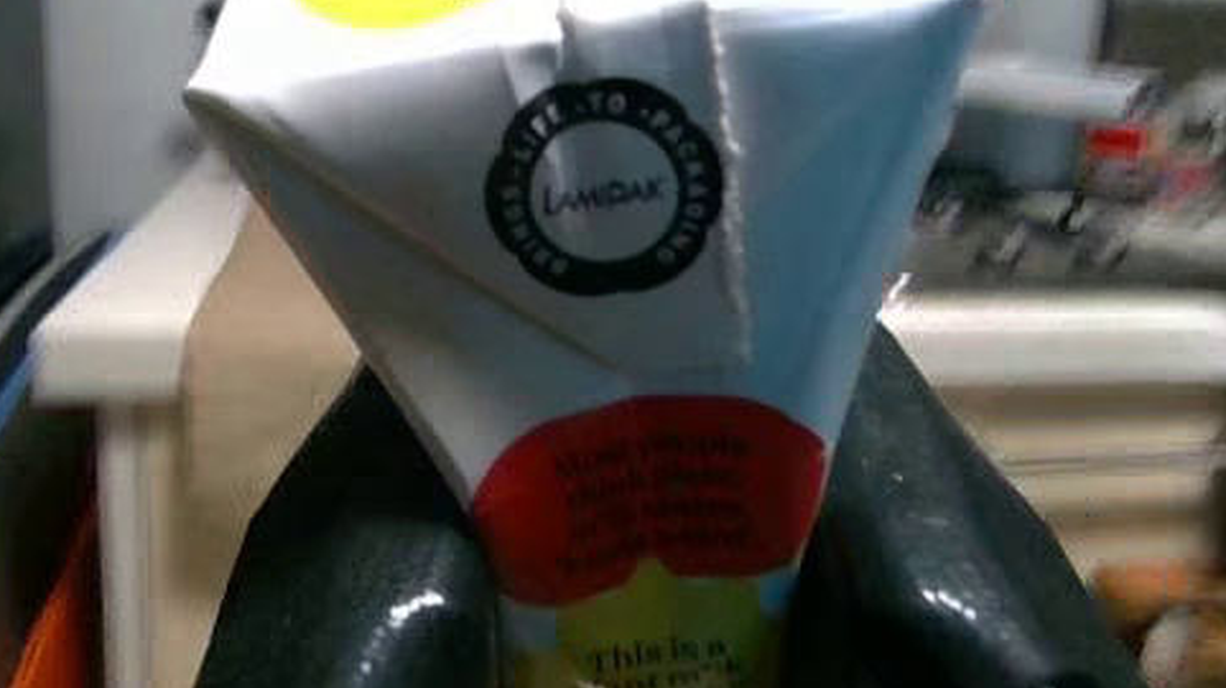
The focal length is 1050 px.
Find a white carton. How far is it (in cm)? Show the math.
Position in the image: (584, 103)
Opposite edges: (231, 156), (862, 340)
Apparent span = sqrt((862 - 231)^2 + (340 - 156)^2) = 657 px
Actual span: about 3.6 cm
Depth = focal length * actual span / apparent span = 1050 * 3.6 / 657 = 5.8 cm
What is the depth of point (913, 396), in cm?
6.6
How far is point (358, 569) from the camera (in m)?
0.057
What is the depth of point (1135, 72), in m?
1.057
